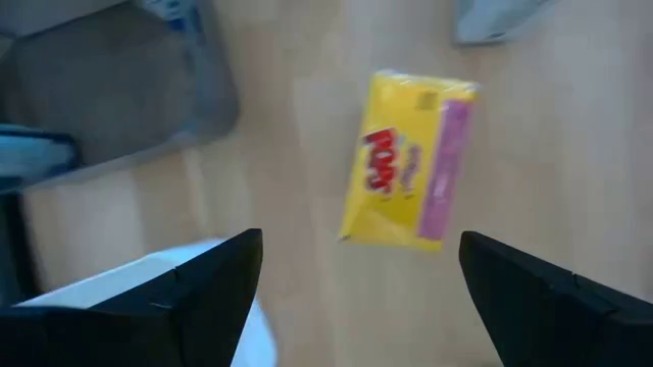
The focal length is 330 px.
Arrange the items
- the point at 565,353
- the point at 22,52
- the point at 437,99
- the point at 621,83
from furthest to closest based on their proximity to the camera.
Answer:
the point at 22,52 > the point at 621,83 > the point at 437,99 > the point at 565,353

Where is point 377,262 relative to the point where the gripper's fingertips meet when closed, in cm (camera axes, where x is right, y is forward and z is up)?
(2.7, 14.7, -4.0)

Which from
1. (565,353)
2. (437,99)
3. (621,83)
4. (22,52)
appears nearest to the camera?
(565,353)

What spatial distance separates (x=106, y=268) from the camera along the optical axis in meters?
0.276

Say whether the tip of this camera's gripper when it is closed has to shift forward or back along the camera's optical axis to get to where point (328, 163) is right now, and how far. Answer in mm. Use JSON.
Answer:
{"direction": "forward", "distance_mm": 145}

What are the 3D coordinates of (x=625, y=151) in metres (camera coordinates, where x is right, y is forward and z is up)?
(0.214, 0.236, 0.026)

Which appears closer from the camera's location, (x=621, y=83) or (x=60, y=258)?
(x=621, y=83)

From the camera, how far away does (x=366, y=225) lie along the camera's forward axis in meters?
0.131

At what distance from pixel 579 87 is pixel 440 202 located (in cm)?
19.1

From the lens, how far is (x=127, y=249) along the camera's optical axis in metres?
0.273

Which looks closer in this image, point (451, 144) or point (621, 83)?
point (451, 144)

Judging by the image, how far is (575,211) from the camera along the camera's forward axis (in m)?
0.241

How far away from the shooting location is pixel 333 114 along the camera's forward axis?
0.252 meters

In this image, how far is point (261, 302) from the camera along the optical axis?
0.266m

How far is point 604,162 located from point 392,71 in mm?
168

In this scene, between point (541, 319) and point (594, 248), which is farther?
point (594, 248)

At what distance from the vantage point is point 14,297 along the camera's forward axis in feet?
0.879

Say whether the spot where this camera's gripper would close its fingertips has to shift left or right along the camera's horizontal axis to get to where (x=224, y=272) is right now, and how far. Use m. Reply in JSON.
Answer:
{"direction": "left", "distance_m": 0.035}

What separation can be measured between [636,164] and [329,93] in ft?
0.752

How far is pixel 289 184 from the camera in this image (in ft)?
0.848

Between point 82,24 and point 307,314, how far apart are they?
296mm

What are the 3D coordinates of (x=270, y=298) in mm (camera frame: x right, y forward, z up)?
(-47, 265, -90)

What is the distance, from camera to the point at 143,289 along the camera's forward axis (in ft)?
0.216

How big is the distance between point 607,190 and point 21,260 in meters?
0.465

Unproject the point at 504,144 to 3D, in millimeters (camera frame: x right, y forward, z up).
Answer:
(130, 243, 31)

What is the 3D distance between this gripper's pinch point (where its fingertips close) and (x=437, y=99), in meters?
0.063

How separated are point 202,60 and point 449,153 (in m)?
0.204
